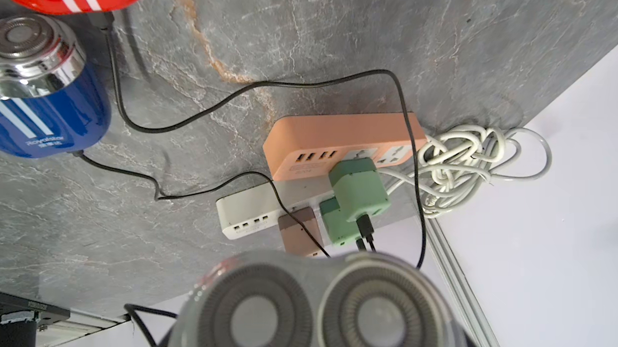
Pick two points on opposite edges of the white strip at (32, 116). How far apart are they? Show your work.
Actual span ≈ 2.3 cm
Endpoints: (14, 98), (52, 135)
Span in pixels = √((52 - 14)² + (135 - 98)²) = 53 px
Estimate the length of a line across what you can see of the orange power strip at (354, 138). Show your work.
Actual span ≈ 13.8 cm
Endpoints: (264, 151), (407, 131)
Span in pixels = √((407 - 264)² + (151 - 131)²) = 144 px
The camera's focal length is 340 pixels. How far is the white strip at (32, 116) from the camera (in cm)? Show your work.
Distance = focal length · actual span / span in pixels = 340 · 2.3 / 53 = 14.8 cm
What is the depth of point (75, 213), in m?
0.291
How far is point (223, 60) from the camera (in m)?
0.203
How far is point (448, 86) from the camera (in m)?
0.329
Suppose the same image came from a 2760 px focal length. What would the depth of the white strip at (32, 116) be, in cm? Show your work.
Distance = focal length · actual span / span in pixels = 2760 · 2.3 / 53 = 119.8 cm
